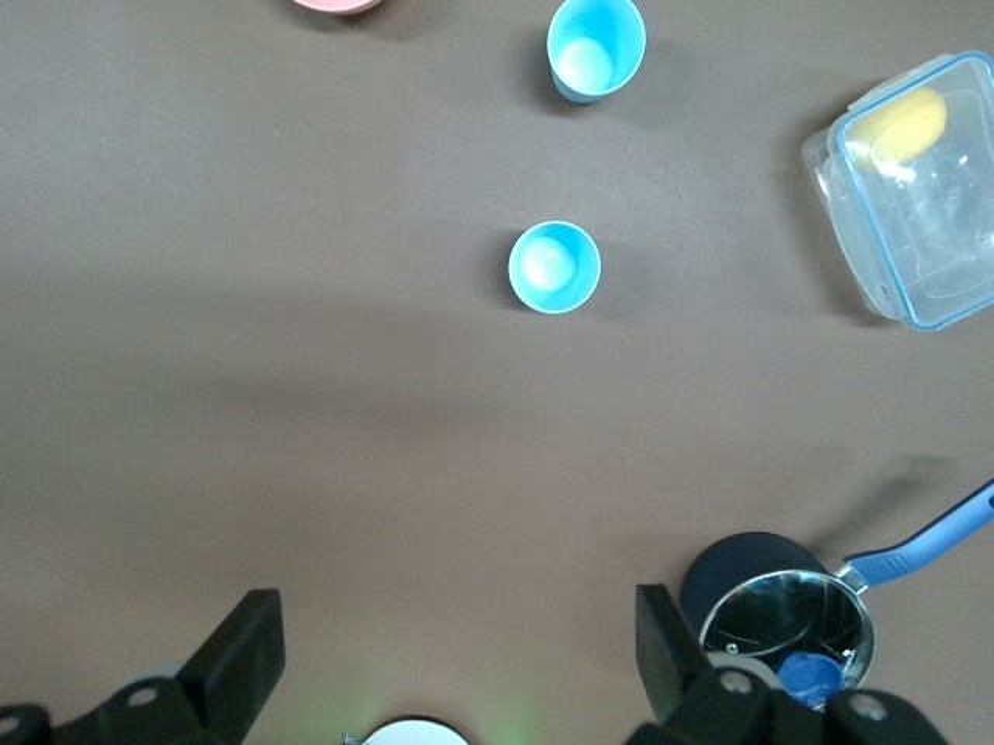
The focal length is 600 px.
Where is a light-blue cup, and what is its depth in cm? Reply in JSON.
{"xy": [595, 34], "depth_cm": 52.0}
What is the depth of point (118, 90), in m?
0.554
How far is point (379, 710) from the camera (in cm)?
70.1
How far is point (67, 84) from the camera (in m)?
0.554
